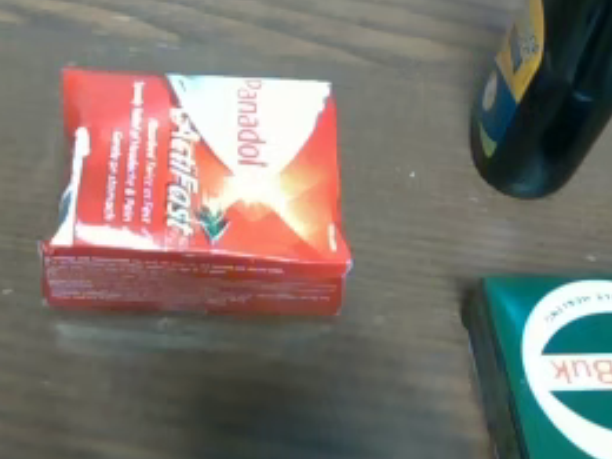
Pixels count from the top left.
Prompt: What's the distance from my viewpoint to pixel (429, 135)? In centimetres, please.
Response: 28.6cm

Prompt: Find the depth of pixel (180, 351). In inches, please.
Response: 8.7in

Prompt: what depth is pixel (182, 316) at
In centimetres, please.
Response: 22.7cm

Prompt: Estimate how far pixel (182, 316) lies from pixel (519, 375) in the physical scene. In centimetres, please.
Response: 9.6cm

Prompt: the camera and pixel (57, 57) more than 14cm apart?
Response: yes

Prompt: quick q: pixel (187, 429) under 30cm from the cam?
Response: yes

